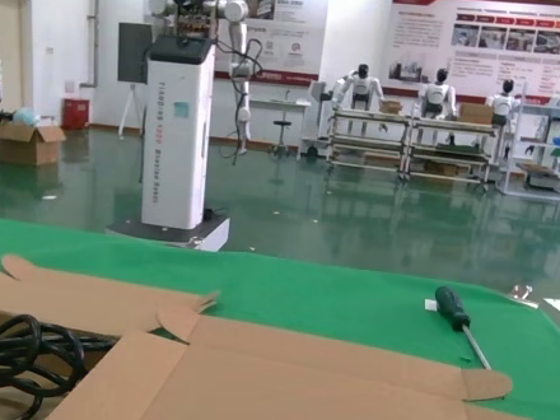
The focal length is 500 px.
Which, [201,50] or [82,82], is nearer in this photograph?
[201,50]

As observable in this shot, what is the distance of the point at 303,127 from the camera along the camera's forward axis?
6.58m

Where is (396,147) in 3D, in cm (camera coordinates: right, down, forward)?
(139.6, -75.2, 612.7)

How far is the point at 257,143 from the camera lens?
6.81 metres

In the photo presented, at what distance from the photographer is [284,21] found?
646.1 centimetres

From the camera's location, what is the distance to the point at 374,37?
645.9 cm

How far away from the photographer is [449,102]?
6.04m

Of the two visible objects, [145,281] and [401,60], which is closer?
[145,281]

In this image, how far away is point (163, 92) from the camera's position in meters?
2.43

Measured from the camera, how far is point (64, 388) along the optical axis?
15.00 inches

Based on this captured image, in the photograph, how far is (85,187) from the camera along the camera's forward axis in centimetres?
437.4

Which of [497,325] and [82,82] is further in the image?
[82,82]

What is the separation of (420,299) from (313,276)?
0.16 meters

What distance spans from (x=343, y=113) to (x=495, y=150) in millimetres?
1826

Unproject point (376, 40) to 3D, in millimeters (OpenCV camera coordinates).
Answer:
(1205, -2136, 6467)

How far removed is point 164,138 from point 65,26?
5.05 meters

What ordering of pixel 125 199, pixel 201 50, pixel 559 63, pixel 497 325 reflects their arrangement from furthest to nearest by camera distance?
pixel 559 63 > pixel 125 199 > pixel 201 50 > pixel 497 325

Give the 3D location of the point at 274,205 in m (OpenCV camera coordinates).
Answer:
(-0.054, -0.035, 4.372)

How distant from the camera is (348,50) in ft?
21.39

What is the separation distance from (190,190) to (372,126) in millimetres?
4159

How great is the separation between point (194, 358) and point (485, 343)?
369 millimetres

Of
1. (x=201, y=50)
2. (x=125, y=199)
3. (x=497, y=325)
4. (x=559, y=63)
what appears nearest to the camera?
(x=497, y=325)

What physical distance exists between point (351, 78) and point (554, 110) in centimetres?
229.1
